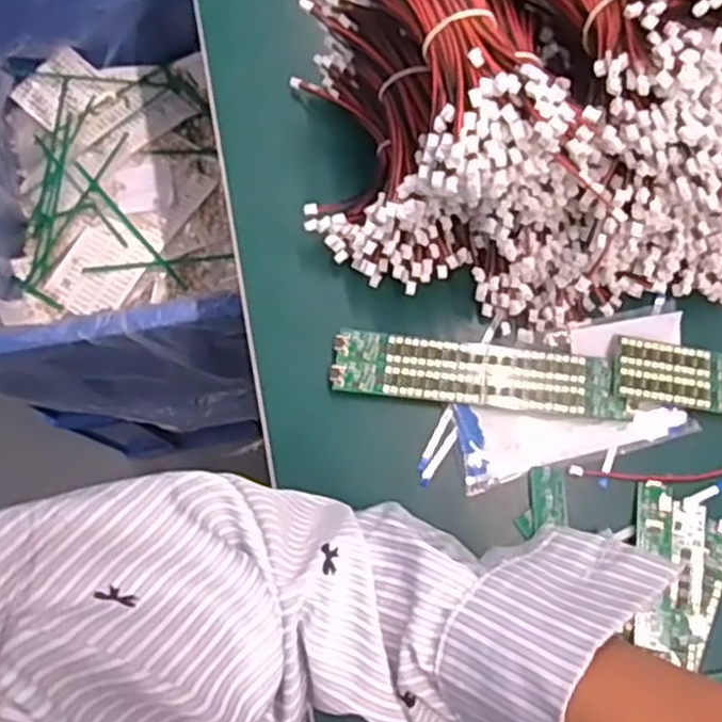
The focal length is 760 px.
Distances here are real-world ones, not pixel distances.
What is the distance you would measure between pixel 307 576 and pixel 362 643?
0.03m

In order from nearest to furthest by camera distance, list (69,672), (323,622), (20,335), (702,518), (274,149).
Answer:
(69,672)
(323,622)
(702,518)
(274,149)
(20,335)

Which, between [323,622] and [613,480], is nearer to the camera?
[323,622]

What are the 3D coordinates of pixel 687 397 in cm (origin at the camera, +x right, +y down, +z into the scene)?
(18.3, 2.0, 41.7)

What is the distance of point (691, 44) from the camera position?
0.32 meters

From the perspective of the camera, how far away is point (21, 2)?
0.74 m

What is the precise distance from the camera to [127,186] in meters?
0.77

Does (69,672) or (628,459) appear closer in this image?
(69,672)

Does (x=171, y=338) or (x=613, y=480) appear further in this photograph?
(x=171, y=338)

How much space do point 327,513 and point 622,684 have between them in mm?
156

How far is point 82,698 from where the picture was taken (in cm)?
21.4

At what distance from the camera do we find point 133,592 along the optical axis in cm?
26.9

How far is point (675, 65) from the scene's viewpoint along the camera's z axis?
1.006ft

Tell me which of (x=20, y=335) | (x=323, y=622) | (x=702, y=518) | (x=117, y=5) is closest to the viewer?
(x=323, y=622)

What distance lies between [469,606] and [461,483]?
0.14 metres

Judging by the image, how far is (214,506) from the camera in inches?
11.75

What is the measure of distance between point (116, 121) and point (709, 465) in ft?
2.21

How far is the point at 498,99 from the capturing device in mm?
320

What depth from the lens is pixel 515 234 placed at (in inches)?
15.64

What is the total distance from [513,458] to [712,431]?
0.12 meters

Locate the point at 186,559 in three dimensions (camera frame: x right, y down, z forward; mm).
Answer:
(-60, 68, 277)

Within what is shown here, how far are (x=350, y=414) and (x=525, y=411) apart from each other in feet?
0.32

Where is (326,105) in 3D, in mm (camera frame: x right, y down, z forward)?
(-21, -162, 469)
